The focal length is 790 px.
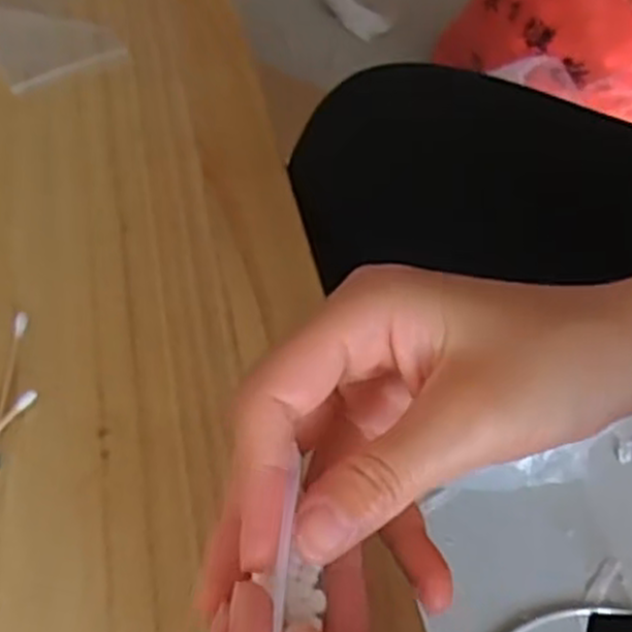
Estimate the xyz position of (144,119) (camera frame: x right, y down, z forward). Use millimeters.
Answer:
(-89, -102, 405)

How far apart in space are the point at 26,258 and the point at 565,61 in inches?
32.69

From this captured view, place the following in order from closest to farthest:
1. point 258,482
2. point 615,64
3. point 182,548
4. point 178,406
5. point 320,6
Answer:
point 258,482 < point 182,548 < point 178,406 < point 615,64 < point 320,6

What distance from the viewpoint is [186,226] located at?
36.5cm

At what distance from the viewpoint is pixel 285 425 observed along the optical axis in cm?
20.7

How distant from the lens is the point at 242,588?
0.630 feet

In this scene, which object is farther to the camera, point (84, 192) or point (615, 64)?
point (615, 64)

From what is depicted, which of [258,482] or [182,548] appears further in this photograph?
[182,548]

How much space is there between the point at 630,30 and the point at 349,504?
0.94m

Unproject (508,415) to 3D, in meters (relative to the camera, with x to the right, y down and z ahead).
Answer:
(0.049, 0.025, 0.206)

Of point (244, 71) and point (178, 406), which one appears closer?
point (178, 406)

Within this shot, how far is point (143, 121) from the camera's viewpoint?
1.327 ft

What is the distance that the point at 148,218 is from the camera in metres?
0.37

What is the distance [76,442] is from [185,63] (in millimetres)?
233

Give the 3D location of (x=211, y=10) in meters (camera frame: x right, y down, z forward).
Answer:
(-0.062, -0.181, 0.467)

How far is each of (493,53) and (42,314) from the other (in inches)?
34.69

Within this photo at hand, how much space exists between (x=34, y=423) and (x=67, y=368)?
28 mm

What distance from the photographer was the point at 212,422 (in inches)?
12.15

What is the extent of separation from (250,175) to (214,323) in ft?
0.29

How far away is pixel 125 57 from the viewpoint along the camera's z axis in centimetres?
43.4

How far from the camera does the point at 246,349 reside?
12.88 inches

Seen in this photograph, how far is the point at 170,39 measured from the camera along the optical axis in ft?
1.46

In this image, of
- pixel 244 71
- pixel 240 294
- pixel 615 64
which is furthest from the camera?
pixel 615 64
